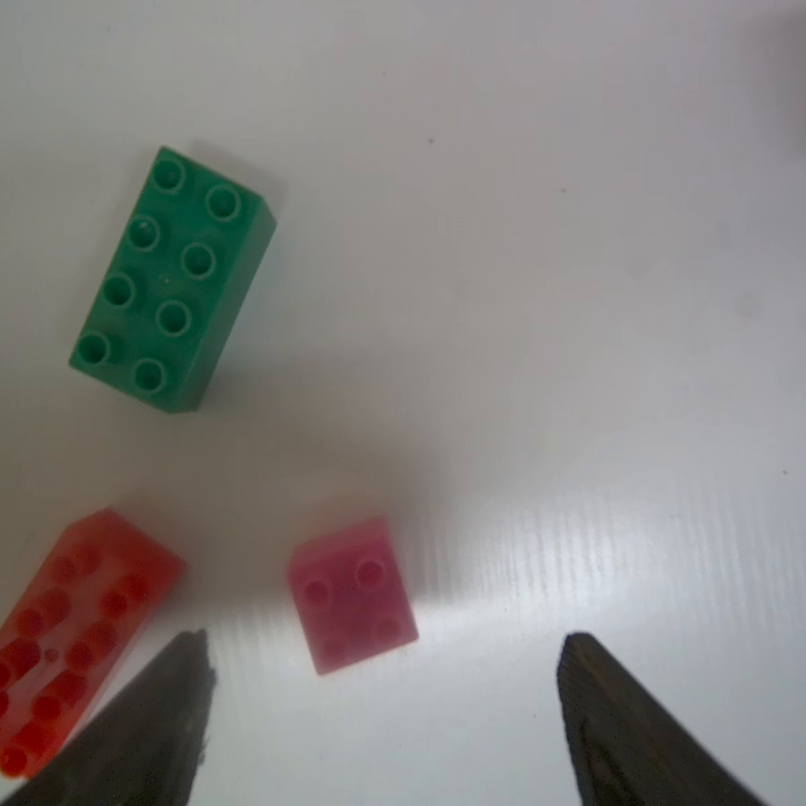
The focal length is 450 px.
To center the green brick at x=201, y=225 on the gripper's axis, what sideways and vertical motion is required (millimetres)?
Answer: Left by 51 mm, then up by 72 mm
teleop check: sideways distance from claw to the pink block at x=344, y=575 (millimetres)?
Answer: Left by 12 mm
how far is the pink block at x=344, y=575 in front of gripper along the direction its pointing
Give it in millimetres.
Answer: 33 mm
